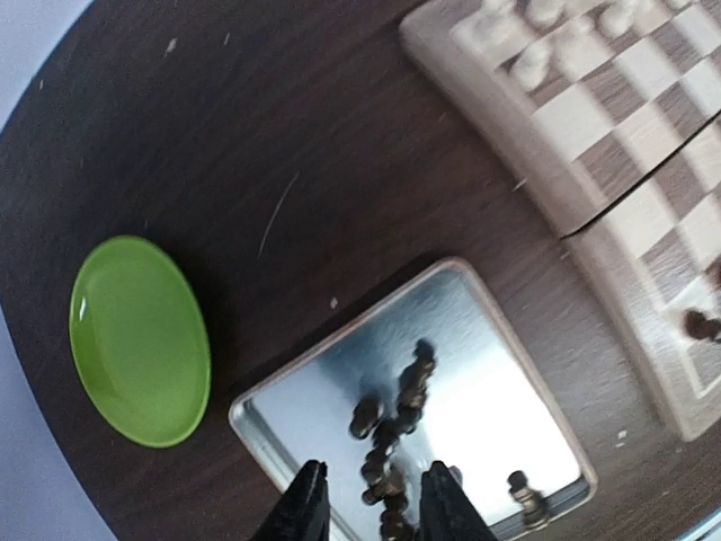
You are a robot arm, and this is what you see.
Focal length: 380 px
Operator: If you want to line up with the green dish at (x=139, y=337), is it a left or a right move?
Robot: The green dish at (x=139, y=337)? left.
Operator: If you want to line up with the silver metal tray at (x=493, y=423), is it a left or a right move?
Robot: The silver metal tray at (x=493, y=423)? right.
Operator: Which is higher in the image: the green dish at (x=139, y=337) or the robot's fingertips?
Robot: The green dish at (x=139, y=337) is higher in the image.
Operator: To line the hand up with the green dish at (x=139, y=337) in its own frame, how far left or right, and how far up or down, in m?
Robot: The in-plane displacement from the gripper axis to the green dish at (x=139, y=337) amounts to 0.174 meters to the left and 0.051 meters down.
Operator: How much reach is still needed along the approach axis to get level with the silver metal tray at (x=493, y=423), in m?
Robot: Approx. 0.085 meters.
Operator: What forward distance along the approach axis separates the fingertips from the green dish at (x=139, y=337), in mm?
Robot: The green dish at (x=139, y=337): 140 millimeters.
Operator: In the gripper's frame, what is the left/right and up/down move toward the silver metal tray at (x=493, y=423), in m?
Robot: Go 0.068 meters to the right and 0.068 meters down.
